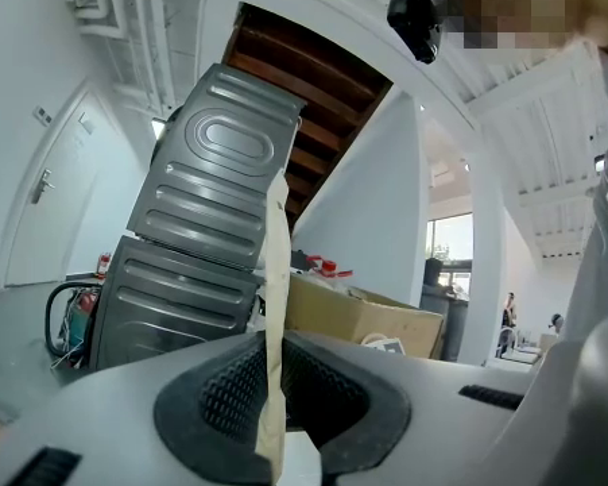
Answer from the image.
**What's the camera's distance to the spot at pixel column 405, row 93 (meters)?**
1.404 m

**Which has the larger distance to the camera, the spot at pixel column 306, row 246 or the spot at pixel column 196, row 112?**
The spot at pixel column 306, row 246

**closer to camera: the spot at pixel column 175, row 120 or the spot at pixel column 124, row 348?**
The spot at pixel column 124, row 348

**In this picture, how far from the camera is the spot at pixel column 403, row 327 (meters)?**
0.658 m

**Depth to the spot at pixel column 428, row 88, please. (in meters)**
1.204 m

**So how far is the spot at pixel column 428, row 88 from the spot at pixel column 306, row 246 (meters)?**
1.827 m

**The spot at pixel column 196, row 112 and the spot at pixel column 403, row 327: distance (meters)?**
1.098 m

